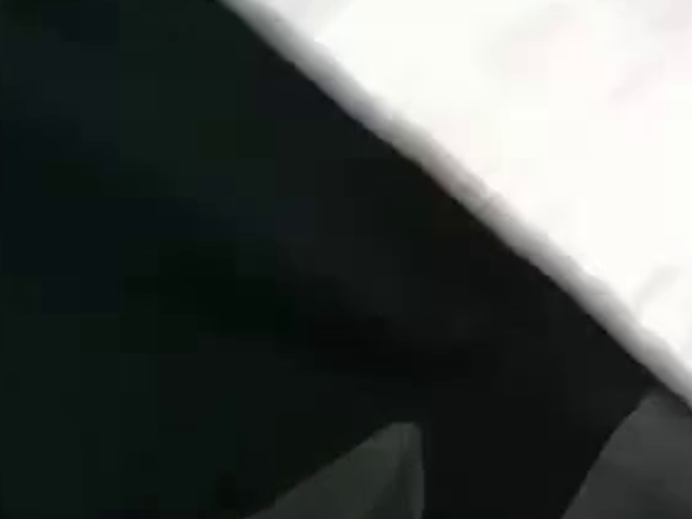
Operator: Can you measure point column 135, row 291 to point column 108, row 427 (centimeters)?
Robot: roughly 3.1 centimeters
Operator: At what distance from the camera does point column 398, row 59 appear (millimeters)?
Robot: roughly 229 millimeters
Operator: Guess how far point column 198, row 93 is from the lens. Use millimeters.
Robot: roughly 213 millimeters
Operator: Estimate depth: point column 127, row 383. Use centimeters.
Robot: roughly 18.3 centimeters
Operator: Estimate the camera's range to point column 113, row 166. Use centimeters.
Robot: roughly 20.4 centimeters
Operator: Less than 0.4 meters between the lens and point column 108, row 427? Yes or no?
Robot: yes
